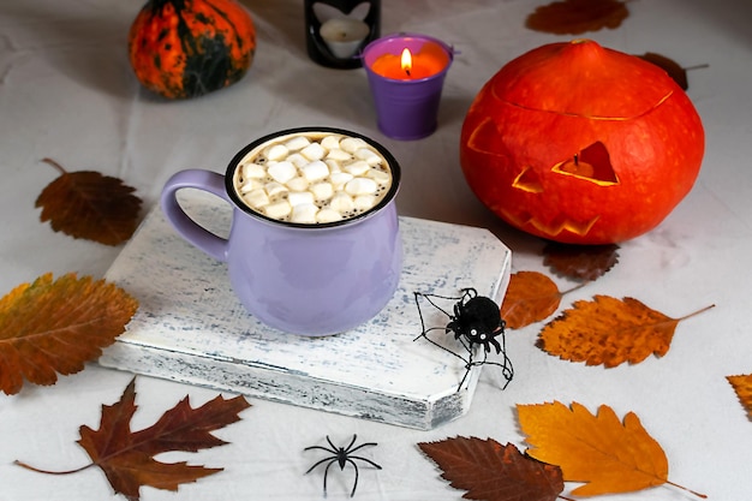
width of the purple ceramic mug near (298, 250) in scene	12.7cm
width of the white candle inside lantern near (344, 36)	3.5cm
larger object (the small black plastic spider near (471, 329) vs the white distressed wooden board near (293, 363))	the white distressed wooden board
